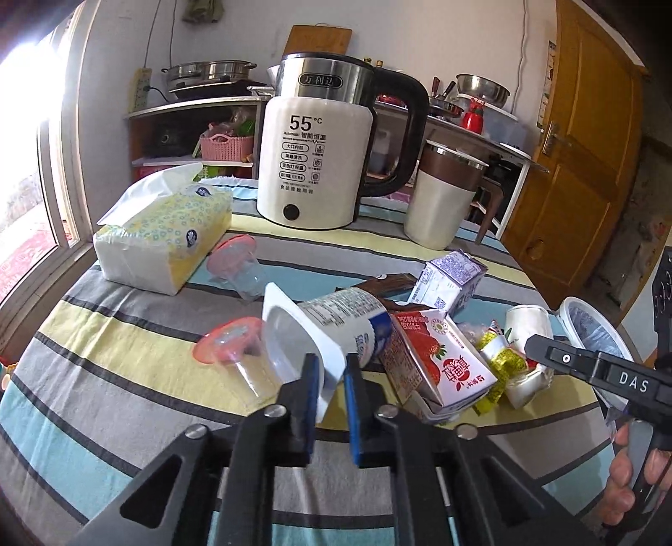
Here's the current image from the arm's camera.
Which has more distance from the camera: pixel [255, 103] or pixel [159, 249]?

pixel [255, 103]

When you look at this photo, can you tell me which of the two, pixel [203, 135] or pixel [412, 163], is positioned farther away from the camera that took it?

pixel [203, 135]

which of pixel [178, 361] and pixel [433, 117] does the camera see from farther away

pixel [433, 117]

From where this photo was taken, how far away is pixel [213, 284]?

about 20.9 cm

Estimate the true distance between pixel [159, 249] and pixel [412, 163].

about 29.4 cm

